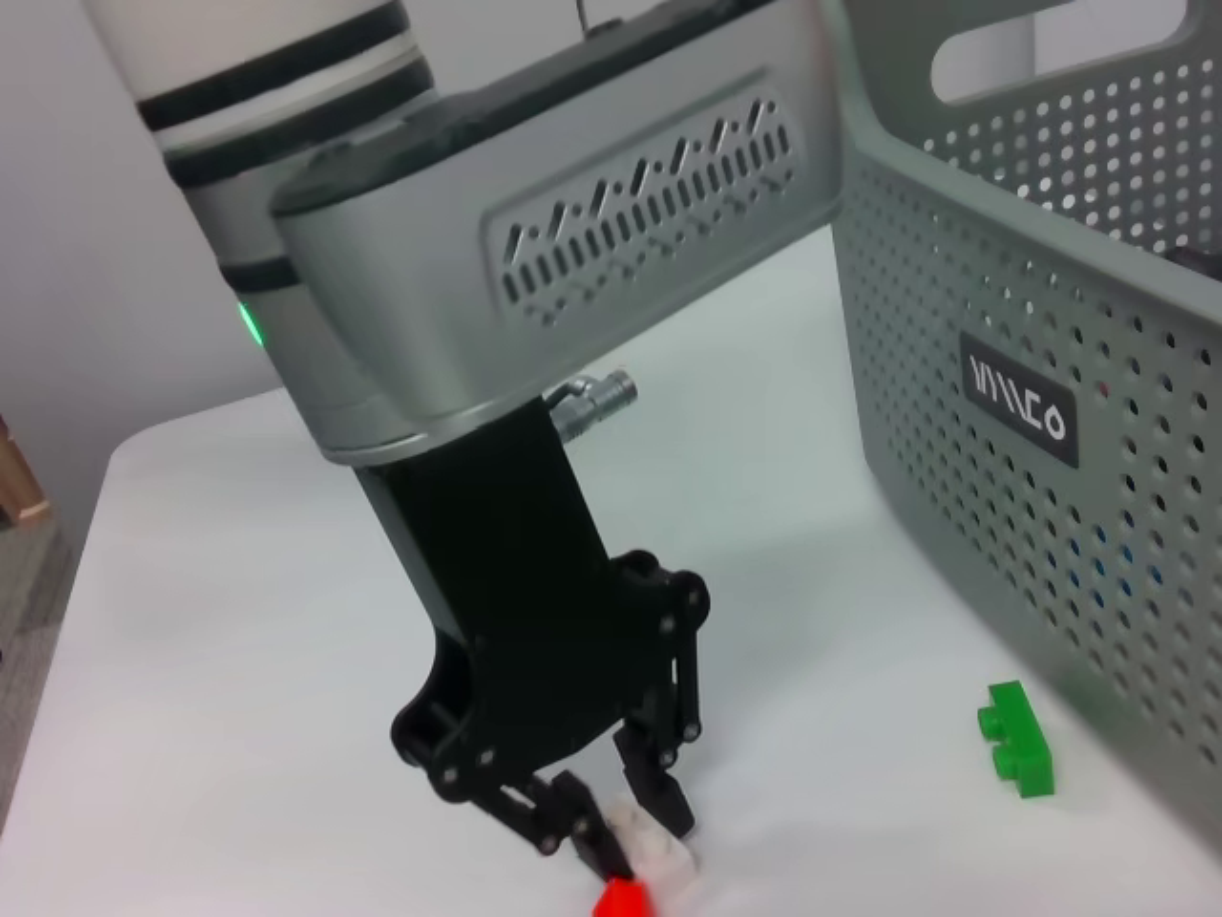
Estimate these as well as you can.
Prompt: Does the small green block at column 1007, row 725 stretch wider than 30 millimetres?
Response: No.

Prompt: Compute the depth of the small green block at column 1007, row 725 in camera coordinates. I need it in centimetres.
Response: ~33.0 centimetres.

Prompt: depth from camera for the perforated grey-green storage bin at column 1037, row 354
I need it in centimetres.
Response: ~28.7 centimetres.

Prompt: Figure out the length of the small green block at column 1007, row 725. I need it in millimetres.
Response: ~33 millimetres.

